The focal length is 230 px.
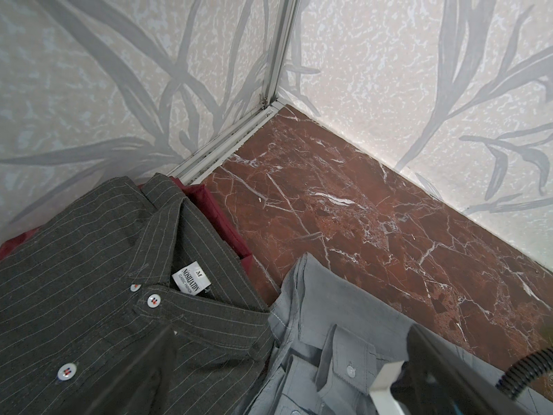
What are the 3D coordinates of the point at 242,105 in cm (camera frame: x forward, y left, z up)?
(58.1, 8.1, 23.4)

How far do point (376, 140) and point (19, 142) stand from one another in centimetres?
61.8

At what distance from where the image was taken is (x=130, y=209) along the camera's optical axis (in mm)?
281

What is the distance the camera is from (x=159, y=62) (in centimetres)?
32.4

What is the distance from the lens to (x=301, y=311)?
0.317 m

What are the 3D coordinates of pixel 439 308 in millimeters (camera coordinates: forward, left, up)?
(392, -288, -166)

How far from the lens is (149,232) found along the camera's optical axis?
270mm

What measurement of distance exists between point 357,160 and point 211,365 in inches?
18.93

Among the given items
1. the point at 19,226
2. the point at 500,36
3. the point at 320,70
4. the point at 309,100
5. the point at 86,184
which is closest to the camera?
the point at 19,226

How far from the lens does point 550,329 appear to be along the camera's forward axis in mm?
424

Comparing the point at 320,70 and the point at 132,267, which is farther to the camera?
the point at 320,70

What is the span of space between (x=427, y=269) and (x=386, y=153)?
0.288m

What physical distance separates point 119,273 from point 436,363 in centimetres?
27.5

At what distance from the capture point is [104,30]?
252 mm

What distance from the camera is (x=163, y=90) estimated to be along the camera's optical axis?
354mm

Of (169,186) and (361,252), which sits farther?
(361,252)

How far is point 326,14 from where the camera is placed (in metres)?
0.473
